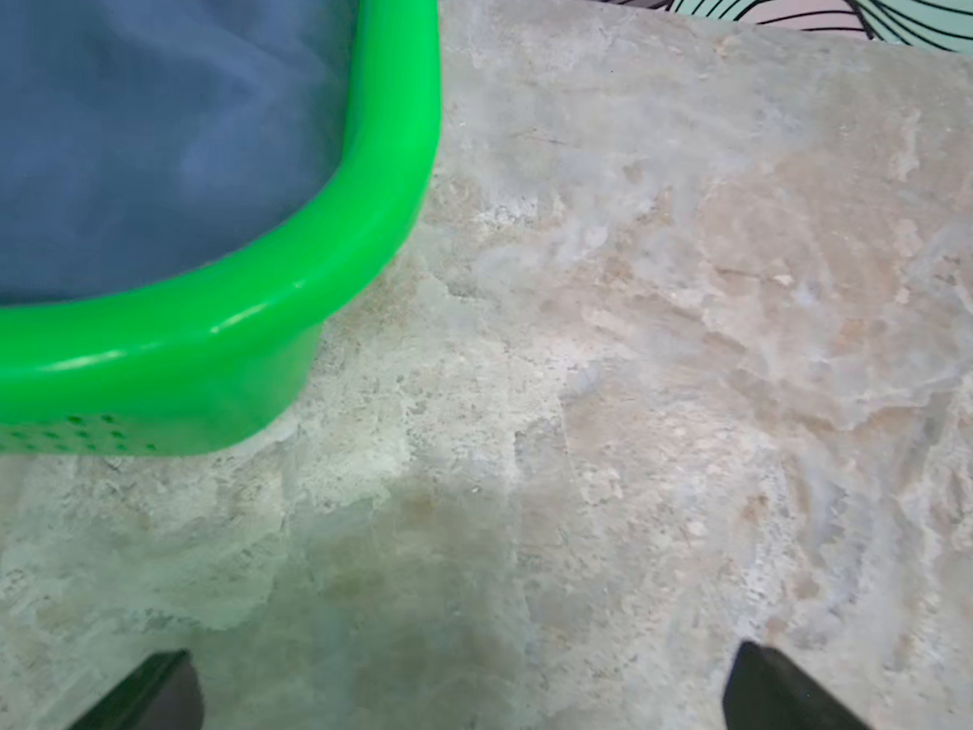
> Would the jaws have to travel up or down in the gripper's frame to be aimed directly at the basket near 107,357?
up
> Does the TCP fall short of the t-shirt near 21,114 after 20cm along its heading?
no
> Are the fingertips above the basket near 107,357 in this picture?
no
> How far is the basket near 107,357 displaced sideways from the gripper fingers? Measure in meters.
left 0.049
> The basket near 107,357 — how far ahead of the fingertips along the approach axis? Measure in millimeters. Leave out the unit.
6
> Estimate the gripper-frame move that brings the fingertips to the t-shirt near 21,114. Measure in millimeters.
left 127; up 74; forward 110
